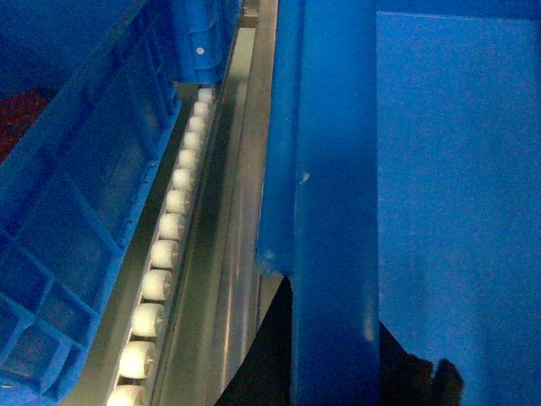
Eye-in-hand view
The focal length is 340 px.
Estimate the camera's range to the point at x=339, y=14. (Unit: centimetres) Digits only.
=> 7.2
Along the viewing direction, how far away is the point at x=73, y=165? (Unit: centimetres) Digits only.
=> 25.5
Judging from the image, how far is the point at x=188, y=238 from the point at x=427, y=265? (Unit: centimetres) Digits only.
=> 23.1
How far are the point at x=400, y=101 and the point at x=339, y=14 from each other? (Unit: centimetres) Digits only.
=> 19.7
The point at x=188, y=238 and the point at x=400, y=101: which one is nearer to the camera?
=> point at x=400, y=101
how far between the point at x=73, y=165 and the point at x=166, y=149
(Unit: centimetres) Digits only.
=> 21.5
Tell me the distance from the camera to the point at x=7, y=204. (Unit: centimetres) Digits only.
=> 19.6
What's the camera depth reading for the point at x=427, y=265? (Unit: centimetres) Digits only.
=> 21.8
